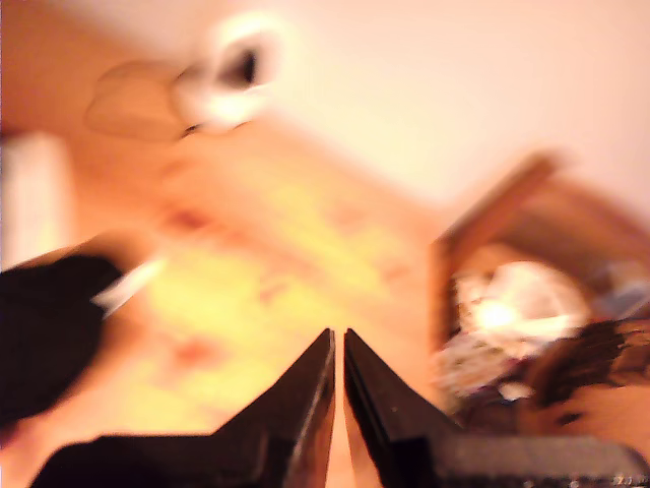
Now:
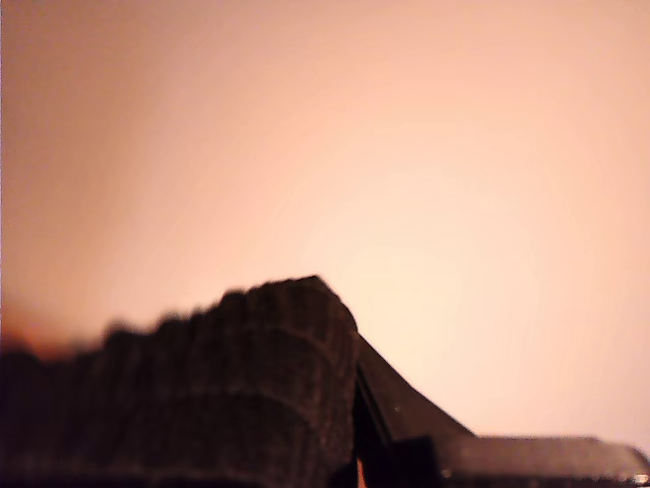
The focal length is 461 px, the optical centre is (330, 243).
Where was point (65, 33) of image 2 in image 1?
out of view
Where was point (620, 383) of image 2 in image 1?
out of view
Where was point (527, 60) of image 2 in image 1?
out of view
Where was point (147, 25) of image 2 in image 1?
out of view
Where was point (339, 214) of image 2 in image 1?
out of view
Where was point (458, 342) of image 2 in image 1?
[545, 37]
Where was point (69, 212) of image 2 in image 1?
out of view
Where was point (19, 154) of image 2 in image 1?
out of view
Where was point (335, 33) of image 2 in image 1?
out of view
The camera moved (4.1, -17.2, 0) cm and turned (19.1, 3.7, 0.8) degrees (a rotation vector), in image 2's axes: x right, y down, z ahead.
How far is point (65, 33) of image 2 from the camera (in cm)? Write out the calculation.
Match in image 1: out of view, so can't triangulate
Estimated depth ~ 45.0 cm
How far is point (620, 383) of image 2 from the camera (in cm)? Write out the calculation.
Match in image 1: out of view, so can't triangulate
Estimated depth ~ 58.8 cm
